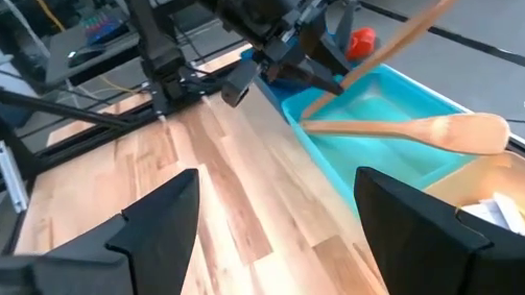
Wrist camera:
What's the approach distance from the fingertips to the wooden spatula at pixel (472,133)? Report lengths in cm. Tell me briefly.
Roughly 25.4cm ahead of the tips.

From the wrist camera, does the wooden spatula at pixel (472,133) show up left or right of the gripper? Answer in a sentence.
I'm going with right.

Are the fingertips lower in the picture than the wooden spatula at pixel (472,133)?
Yes.

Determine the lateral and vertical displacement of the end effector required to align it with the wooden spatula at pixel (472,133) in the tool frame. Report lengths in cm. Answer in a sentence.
You'd move 23.8cm right and 8.8cm down.

